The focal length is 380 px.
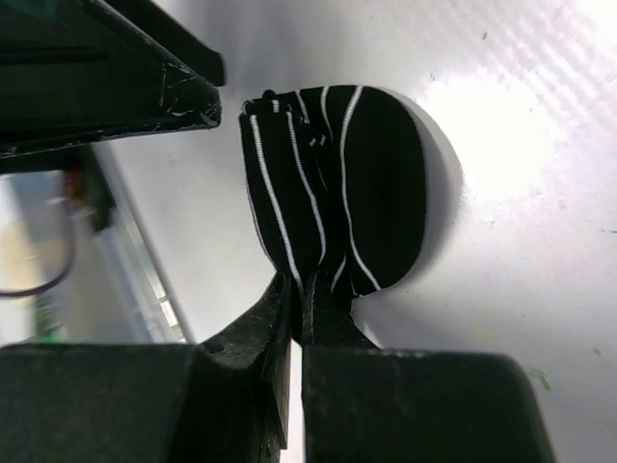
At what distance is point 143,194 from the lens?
11.25 inches

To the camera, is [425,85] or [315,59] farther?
[315,59]

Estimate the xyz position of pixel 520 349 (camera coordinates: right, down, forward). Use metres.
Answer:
(0.059, 0.035, 0.109)

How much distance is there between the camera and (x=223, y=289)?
22.6 centimetres

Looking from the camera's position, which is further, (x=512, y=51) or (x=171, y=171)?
(x=171, y=171)

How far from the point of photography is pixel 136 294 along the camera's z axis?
0.338m

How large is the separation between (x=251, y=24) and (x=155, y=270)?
20.8cm

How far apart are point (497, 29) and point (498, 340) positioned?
0.086 metres

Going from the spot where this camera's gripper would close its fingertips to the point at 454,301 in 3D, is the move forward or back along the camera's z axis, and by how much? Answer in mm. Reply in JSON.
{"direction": "back", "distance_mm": 29}

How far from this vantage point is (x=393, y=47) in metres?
0.117

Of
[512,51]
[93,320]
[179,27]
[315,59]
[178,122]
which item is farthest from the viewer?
[93,320]

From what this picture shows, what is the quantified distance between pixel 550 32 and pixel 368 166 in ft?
0.193

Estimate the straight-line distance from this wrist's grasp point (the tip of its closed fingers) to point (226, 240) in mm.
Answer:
78

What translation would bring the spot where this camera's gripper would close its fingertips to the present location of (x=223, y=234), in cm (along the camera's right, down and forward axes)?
(-4.7, -1.5, 6.4)

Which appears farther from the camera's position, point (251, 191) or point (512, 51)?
point (251, 191)

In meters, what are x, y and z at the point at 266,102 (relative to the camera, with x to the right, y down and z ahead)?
(-0.017, -0.044, 0.130)

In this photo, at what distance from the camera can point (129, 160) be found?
0.291m

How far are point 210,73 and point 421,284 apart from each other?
0.130 m

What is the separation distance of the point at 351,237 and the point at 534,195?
5.8 centimetres

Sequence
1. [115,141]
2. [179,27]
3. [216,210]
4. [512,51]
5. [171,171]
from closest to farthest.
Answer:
[512,51]
[179,27]
[216,210]
[171,171]
[115,141]

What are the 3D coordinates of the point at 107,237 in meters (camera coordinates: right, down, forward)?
(-0.201, 0.008, 0.363)

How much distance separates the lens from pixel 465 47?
102 millimetres

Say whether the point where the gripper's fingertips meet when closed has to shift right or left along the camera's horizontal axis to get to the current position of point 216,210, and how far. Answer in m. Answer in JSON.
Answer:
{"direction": "left", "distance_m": 0.051}

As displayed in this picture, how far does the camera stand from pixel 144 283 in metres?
0.318

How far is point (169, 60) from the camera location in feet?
0.366

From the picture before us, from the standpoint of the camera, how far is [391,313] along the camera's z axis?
5.49 inches

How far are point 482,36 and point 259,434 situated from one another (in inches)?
4.19
